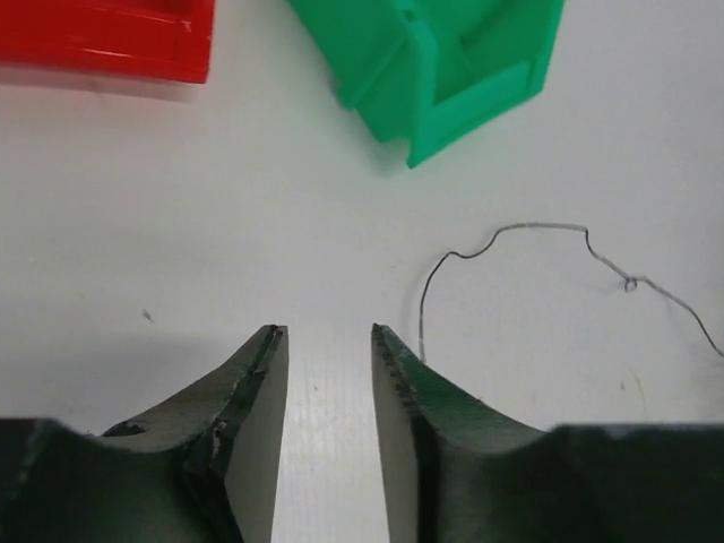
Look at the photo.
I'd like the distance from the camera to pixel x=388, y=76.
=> approximately 255 millimeters
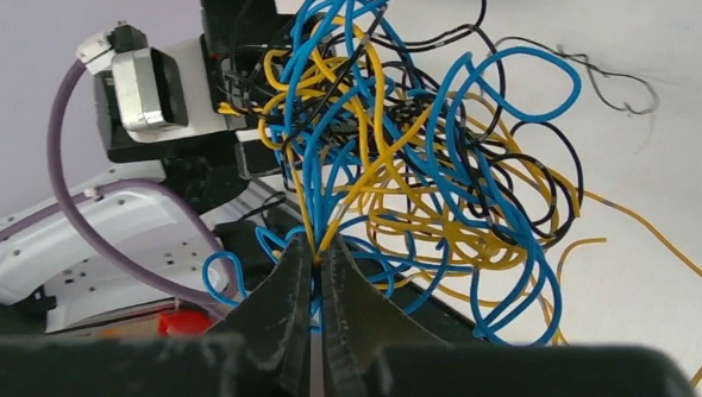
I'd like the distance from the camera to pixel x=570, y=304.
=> approximately 457 millimeters
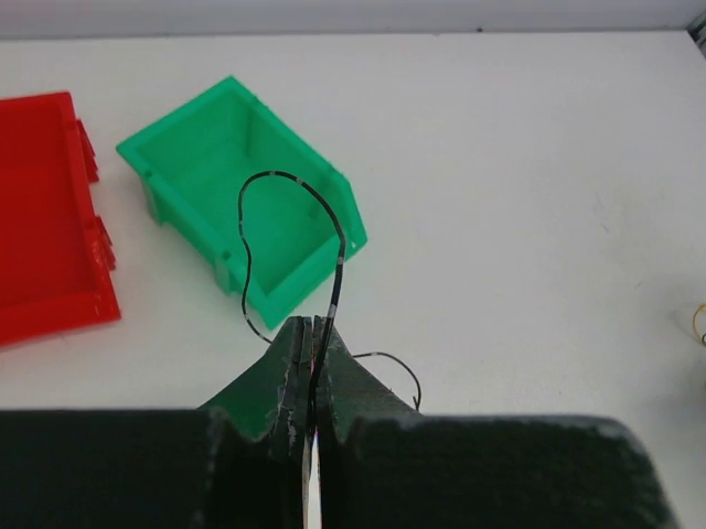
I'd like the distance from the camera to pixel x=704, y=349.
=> approximately 493 millimeters
